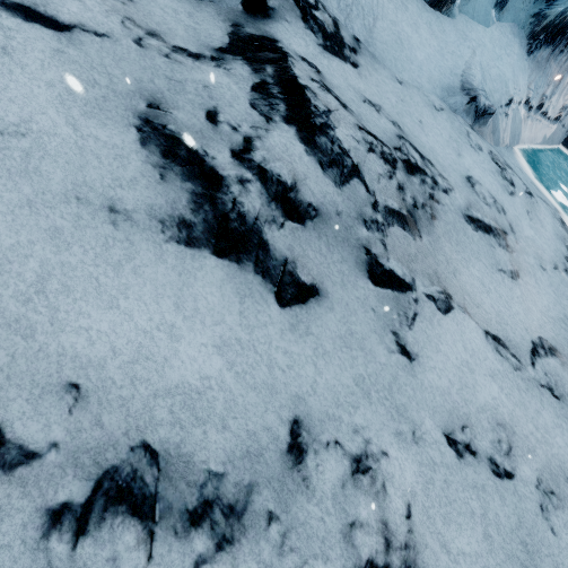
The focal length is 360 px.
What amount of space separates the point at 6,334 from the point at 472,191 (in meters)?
8.12

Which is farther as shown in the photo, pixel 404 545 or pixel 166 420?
pixel 404 545

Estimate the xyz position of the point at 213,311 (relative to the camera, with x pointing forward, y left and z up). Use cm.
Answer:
(343, 68, -26)

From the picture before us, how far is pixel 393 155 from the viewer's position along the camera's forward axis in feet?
19.9

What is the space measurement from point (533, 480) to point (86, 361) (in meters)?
5.08

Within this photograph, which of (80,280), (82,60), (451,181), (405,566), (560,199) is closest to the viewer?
(80,280)

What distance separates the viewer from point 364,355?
4.07 meters

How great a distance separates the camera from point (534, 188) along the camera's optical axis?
38.0 ft

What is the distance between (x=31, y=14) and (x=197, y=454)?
4873 millimetres

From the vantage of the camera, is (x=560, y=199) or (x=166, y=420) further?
(x=560, y=199)

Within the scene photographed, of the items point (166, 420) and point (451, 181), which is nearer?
point (166, 420)

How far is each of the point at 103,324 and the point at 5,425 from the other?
0.94 meters

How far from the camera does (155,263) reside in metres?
3.33

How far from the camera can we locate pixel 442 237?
613cm

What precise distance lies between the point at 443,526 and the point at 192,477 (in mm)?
2588

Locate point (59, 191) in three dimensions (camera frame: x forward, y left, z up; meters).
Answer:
(3.15, 2.04, 0.83)

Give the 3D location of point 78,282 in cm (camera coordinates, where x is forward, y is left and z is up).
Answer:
(289, 171, 1)

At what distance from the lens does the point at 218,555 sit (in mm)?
2364

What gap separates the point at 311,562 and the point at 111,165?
3885 millimetres

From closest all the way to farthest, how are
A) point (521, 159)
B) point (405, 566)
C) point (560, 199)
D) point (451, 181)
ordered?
point (405, 566) < point (451, 181) < point (521, 159) < point (560, 199)

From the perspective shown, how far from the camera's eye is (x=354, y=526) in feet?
9.85

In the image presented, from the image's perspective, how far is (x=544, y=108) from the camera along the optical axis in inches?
568

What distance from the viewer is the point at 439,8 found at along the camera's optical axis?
1022cm
